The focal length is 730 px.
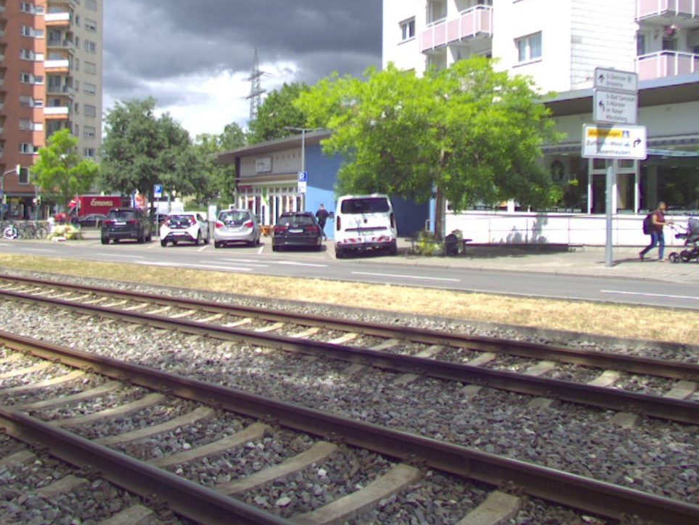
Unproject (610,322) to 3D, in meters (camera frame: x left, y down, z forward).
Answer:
(-3.04, 0.66, 9.00)

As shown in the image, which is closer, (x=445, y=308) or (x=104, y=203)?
(x=445, y=308)

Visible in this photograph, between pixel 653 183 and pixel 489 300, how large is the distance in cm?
2103

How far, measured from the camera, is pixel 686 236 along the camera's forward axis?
19.3m

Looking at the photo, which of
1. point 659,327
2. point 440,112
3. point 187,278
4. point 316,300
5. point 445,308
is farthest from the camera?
point 440,112

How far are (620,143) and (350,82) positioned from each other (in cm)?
854

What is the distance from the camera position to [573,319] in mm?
9112

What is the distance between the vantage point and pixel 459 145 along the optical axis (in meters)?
22.9

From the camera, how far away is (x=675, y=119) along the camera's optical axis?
22.9 m

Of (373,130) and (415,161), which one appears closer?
(415,161)

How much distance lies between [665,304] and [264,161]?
134ft

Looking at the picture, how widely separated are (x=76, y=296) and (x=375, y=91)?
417 inches

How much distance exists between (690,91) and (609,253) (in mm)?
5160

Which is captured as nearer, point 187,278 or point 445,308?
point 445,308

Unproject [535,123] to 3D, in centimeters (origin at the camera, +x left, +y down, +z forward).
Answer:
(-549, -401, 2197)

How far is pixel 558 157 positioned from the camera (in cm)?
2877

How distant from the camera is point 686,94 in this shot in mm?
22389

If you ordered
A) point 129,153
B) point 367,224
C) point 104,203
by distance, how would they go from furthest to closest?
1. point 104,203
2. point 129,153
3. point 367,224

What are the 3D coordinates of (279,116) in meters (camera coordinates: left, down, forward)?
(6.77, -13.53, 68.54)

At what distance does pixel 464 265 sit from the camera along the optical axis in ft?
64.8

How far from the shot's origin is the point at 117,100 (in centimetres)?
4818

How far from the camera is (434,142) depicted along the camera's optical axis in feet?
67.5

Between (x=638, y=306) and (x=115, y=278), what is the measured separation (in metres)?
9.59
